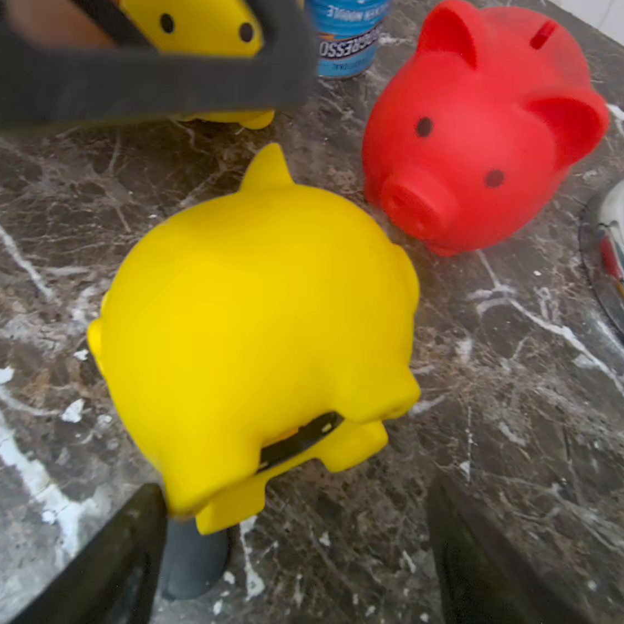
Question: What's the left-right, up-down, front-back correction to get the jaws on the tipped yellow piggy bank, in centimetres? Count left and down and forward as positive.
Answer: [1.2, -3.7, 2.4]

